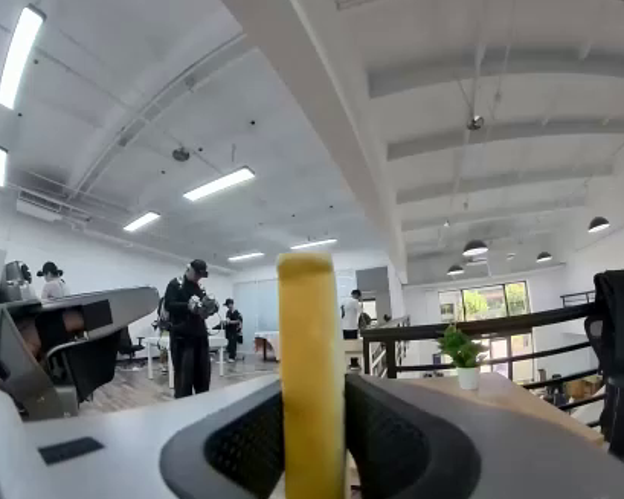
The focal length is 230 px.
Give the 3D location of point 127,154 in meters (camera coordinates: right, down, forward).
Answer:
(-3.090, -1.619, 3.188)

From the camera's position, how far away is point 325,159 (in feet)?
12.79

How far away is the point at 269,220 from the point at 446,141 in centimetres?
452.2

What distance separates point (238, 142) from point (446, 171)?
3.90 metres

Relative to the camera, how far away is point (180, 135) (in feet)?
10.00

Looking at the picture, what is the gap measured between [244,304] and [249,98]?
560.6cm

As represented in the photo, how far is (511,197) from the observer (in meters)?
4.54

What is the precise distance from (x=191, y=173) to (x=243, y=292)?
403.1 centimetres

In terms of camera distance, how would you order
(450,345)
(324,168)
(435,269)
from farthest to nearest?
(435,269), (324,168), (450,345)

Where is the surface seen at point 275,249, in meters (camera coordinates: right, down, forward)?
(-1.125, -0.004, 7.062)

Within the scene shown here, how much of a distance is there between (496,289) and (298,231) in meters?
6.02

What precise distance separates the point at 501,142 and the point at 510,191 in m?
1.83

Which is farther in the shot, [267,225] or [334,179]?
[267,225]

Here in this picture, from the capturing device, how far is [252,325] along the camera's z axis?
653.2 cm

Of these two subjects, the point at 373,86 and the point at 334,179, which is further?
the point at 334,179

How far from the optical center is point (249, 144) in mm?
3433

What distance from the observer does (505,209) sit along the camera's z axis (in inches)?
193.35

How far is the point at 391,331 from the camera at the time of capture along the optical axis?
1.29 metres

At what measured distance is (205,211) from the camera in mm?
5415

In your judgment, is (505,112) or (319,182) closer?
(505,112)

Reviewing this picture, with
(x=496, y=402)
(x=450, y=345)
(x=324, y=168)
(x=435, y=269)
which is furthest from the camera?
(x=435, y=269)

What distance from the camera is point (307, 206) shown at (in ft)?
18.21

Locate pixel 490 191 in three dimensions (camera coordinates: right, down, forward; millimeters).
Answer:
(4044, -1378, 4413)
